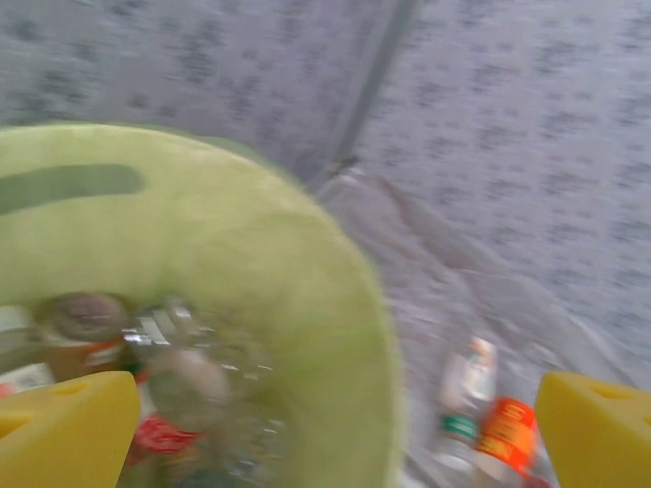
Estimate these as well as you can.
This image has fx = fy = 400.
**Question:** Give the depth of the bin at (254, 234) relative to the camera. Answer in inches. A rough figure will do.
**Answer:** 10 in

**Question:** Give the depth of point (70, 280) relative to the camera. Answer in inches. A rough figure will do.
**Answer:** 11 in

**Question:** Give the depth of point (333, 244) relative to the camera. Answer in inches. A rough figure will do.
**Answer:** 9 in

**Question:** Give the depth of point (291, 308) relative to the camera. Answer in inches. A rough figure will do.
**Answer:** 11 in

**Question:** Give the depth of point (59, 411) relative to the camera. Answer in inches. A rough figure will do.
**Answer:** 3 in

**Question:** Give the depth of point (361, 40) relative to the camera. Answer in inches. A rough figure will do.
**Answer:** 21 in

